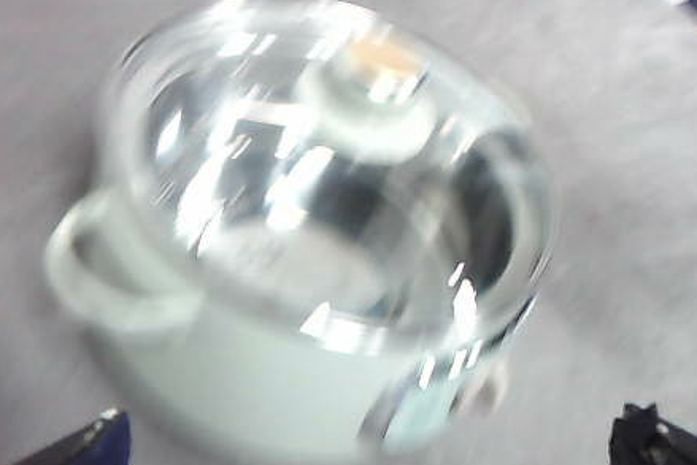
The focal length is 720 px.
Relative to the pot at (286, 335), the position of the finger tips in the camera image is lower.
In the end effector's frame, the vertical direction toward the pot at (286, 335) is down.
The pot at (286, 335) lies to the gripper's left.
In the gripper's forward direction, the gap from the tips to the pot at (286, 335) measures 15.8 centimeters.
